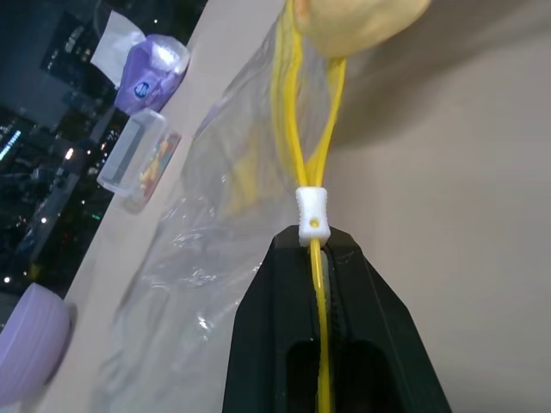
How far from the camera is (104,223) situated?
0.49m

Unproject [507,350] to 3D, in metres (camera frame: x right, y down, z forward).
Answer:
(0.055, 0.033, 0.080)

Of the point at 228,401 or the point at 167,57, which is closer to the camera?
the point at 228,401

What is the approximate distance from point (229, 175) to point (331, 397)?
0.530 feet

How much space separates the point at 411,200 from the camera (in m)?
0.12

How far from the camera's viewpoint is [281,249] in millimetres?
80

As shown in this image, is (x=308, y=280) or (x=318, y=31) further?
(x=318, y=31)

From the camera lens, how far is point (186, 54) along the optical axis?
20.50 inches

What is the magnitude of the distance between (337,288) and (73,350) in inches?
13.65

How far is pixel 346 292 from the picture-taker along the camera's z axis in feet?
0.21

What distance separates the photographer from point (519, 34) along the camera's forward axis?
4.58 inches

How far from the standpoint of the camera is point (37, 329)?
34.0 cm

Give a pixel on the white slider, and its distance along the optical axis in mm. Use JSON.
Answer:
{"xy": [313, 213], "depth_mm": 80}

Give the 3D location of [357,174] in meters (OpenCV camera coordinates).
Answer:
(0.034, -0.015, 0.142)

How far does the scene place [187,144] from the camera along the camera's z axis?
348 millimetres

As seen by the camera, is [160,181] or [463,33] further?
[160,181]

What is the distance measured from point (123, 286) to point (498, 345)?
28.3cm
